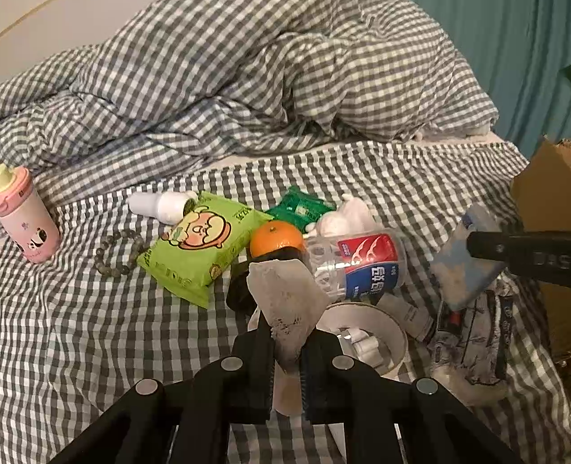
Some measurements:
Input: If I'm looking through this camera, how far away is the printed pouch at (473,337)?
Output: ~19.1 cm
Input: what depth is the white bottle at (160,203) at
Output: ~32.3 cm
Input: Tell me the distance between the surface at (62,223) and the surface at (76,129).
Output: ~16.8 cm
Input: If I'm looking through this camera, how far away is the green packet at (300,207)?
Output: ~32.9 cm
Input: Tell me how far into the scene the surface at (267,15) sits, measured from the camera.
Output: ~29.5 cm
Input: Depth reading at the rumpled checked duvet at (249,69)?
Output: ~35.6 cm
